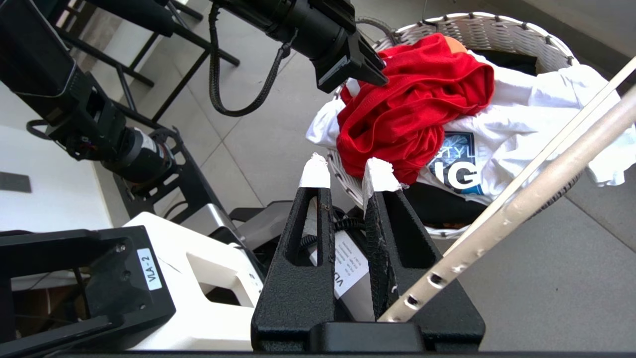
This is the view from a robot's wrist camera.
the red garment at (412, 99) distance from lens (inches)	16.3
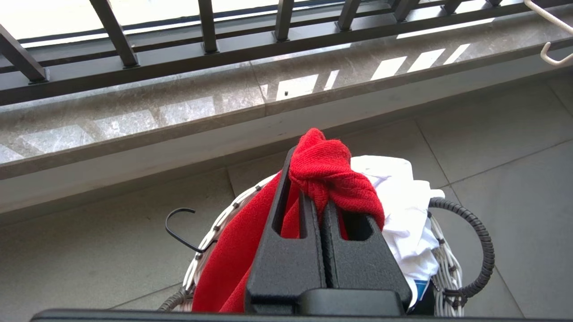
the point at (553, 40) distance from lens (inches)	28.2
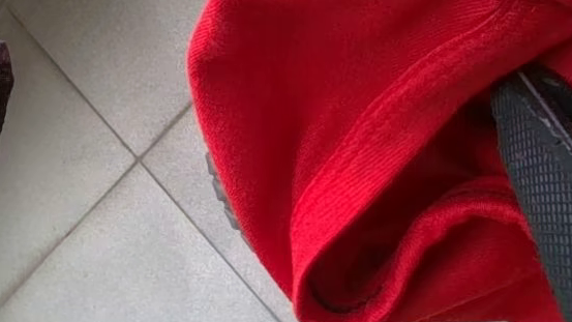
the point at (32, 165) distance from lens (inches)	33.5
